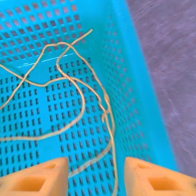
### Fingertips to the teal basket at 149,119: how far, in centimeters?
Approximately 6.3 cm.

